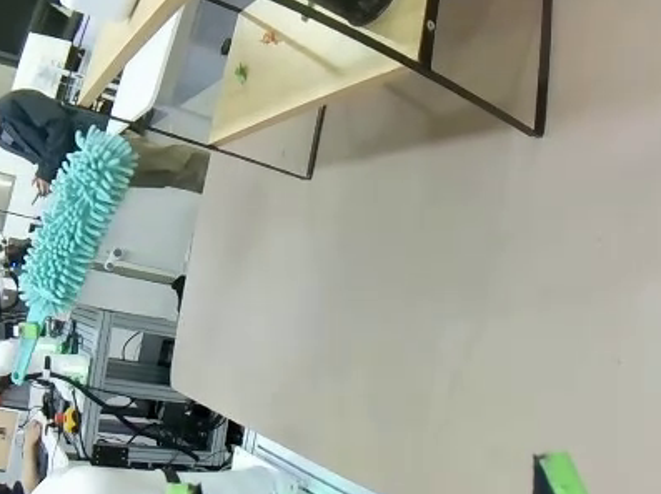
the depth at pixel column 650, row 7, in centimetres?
45.3
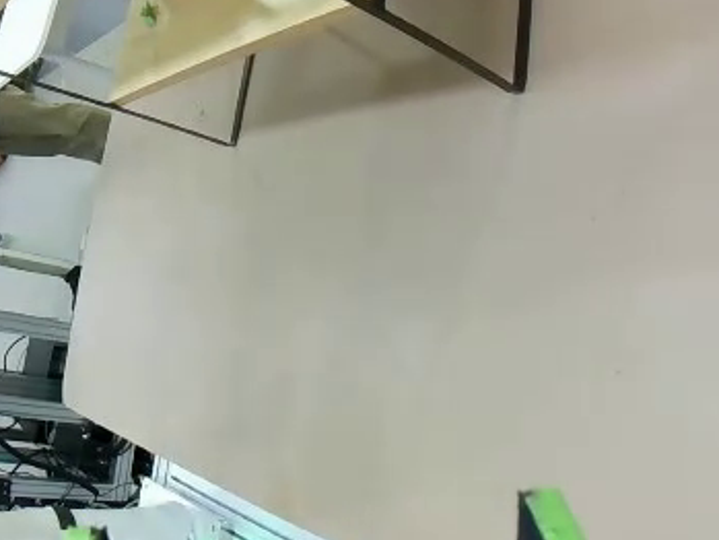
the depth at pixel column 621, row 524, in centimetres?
41.9
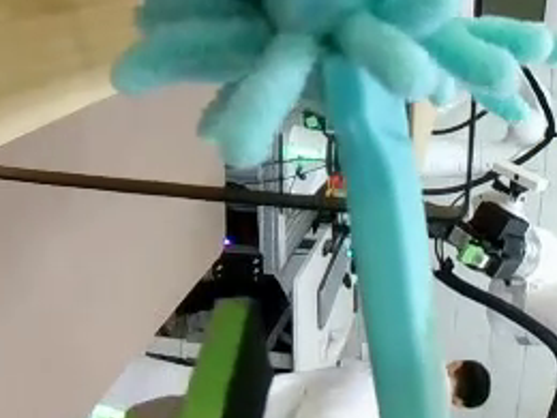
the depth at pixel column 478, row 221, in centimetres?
99.9
